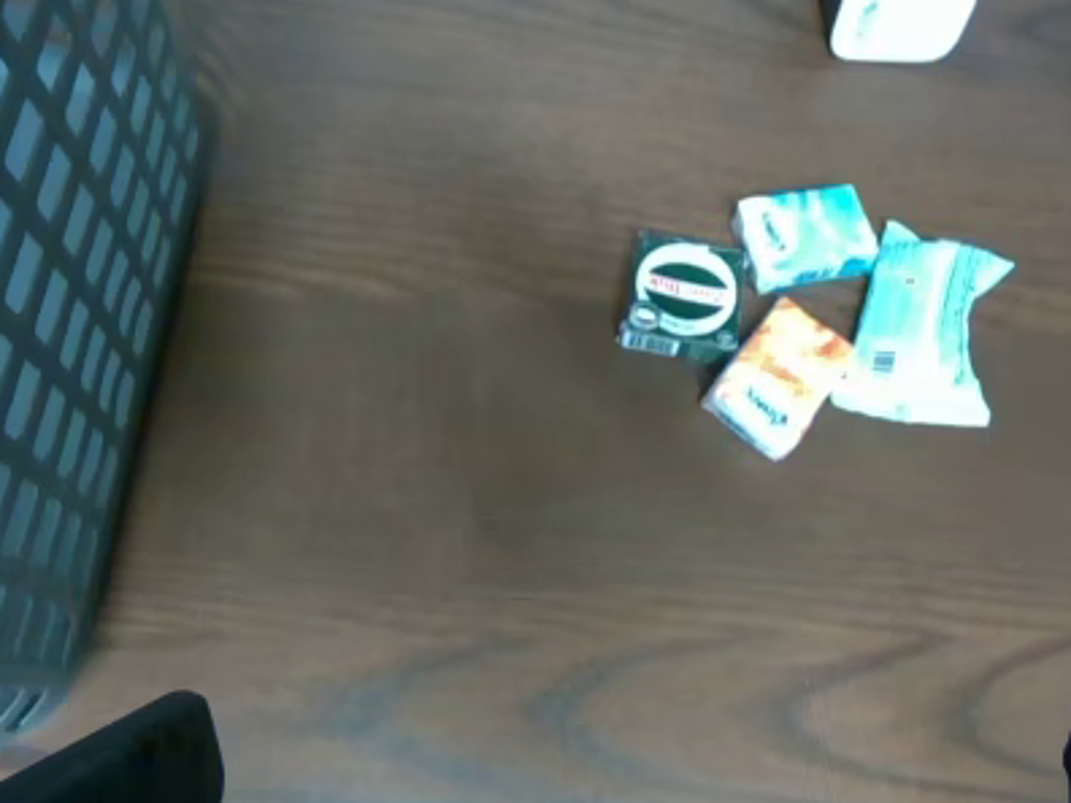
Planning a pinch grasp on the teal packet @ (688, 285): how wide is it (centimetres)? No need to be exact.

approx. 6cm

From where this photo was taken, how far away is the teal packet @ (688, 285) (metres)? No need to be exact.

approx. 0.48m

